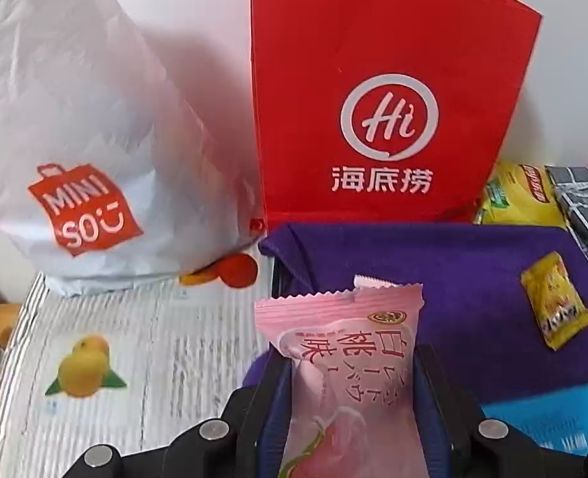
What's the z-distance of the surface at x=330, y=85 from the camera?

around 30.2 cm

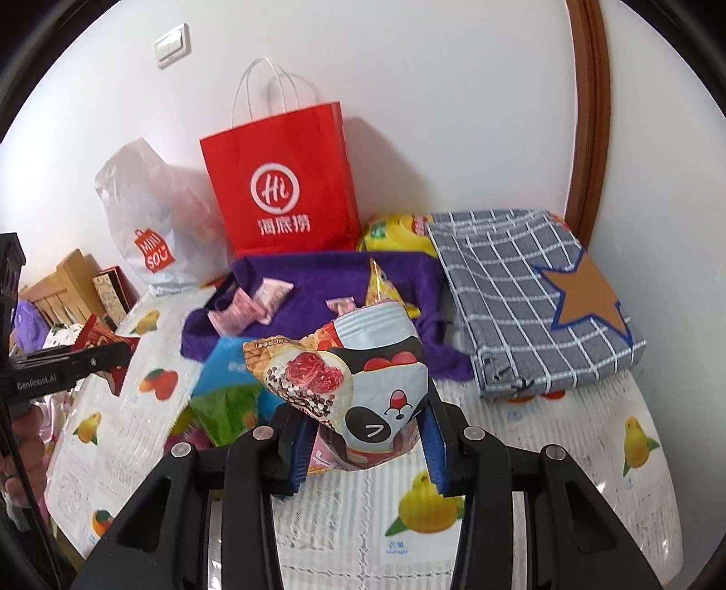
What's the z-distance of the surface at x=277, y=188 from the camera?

around 39.1 cm

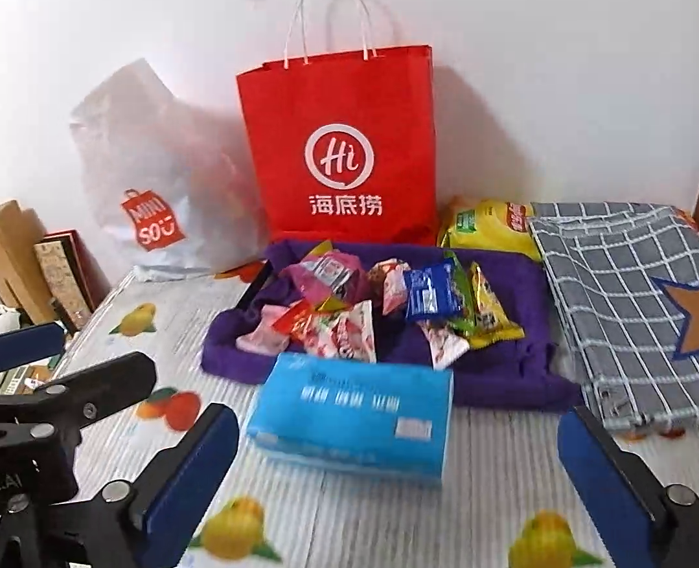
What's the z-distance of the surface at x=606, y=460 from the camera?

around 7.4 cm

